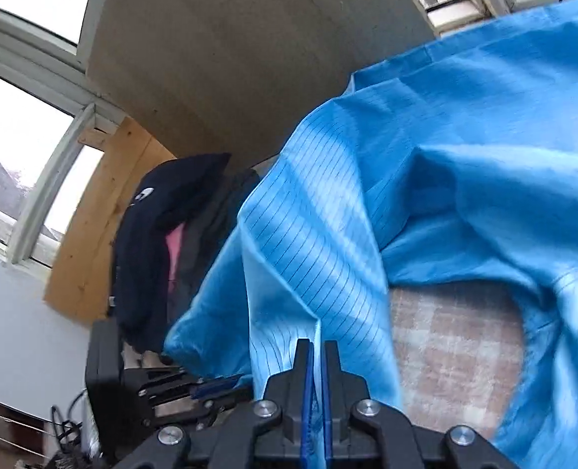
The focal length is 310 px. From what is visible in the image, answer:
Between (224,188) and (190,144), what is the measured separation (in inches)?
10.78

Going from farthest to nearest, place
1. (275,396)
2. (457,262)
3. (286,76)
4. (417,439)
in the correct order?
(286,76) > (457,262) > (275,396) > (417,439)

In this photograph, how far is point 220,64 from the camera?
36.8 centimetres

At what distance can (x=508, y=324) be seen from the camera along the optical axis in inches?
5.47

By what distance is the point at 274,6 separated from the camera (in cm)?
27.1

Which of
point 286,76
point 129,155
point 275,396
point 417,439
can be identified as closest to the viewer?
point 417,439

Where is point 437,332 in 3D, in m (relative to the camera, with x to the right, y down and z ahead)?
(0.096, 0.062, 0.173)

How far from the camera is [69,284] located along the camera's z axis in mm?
467

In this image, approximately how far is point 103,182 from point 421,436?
25.44 inches

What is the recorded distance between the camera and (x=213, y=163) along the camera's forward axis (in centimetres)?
34.3

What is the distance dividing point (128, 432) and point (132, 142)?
0.570 metres

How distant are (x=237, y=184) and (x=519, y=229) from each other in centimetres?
30.8

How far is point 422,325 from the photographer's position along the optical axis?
18.5 cm

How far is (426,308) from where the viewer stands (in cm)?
18.8

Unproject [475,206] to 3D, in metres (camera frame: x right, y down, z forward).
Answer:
(0.100, -0.017, 0.144)

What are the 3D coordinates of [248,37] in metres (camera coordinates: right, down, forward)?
(-0.055, -0.244, 0.318)

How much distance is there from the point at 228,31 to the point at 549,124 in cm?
35.4

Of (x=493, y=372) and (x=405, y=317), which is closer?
(x=493, y=372)

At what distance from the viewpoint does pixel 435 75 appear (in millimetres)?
214

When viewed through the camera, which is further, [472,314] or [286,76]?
[286,76]

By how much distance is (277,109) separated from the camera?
0.412m

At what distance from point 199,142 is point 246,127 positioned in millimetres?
126
